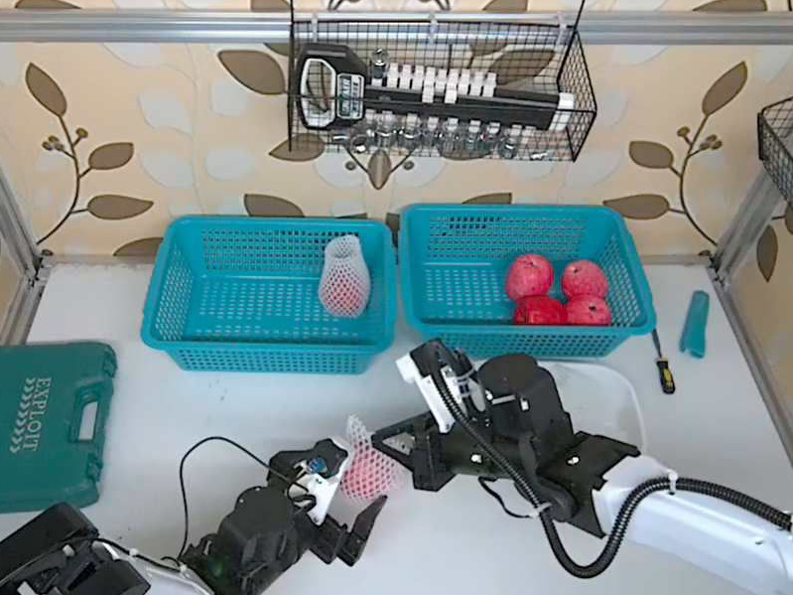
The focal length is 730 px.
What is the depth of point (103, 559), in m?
0.526
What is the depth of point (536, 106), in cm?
84.1
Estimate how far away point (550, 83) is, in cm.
98.2
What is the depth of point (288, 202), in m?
1.178
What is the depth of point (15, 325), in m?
1.216
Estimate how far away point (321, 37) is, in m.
0.927
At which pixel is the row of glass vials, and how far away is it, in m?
(383, 134), 0.902 m
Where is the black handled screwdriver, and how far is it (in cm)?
(668, 383), 105.9 cm
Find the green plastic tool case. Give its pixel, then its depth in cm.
(32, 435), 96.3 cm
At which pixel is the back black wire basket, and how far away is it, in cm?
(403, 74), 82.6 cm
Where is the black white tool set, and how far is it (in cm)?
(340, 86), 85.1 cm
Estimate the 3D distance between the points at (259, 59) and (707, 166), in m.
0.695
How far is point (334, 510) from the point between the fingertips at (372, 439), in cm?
9.4
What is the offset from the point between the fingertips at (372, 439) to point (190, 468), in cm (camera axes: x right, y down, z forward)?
-19.3, 1.9, -7.2
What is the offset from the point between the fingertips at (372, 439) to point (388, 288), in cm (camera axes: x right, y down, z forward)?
3.6, -18.6, 23.2
